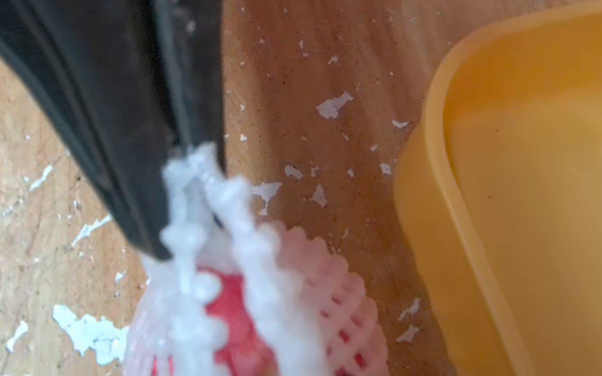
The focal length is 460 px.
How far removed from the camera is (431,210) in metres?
0.163

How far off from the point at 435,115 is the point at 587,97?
13.8cm

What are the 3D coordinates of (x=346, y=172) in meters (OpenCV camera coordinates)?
(0.020, -0.008, 0.217)

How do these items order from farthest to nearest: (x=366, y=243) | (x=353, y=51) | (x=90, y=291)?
(x=353, y=51) > (x=366, y=243) > (x=90, y=291)

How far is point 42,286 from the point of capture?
0.583 feet

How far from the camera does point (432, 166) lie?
5.90 inches

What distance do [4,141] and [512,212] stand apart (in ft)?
0.756

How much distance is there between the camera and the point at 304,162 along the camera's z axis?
0.704ft

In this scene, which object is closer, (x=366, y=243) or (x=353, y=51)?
(x=366, y=243)

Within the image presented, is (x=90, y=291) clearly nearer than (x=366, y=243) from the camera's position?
Yes

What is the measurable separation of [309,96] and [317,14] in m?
0.047

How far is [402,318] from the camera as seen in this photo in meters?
0.202

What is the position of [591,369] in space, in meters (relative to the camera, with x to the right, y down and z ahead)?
(0.118, 0.068, 0.209)

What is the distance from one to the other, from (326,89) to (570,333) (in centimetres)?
14.4

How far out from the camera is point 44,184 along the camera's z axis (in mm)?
189

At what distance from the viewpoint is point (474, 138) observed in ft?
0.757

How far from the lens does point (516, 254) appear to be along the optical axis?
21.8cm

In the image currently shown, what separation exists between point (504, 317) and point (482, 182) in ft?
0.316

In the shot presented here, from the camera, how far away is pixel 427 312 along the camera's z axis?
0.205 m

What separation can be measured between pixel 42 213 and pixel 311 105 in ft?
0.421

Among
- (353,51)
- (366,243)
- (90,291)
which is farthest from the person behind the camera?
(353,51)

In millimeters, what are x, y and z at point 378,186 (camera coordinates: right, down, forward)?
(35, -2, 218)
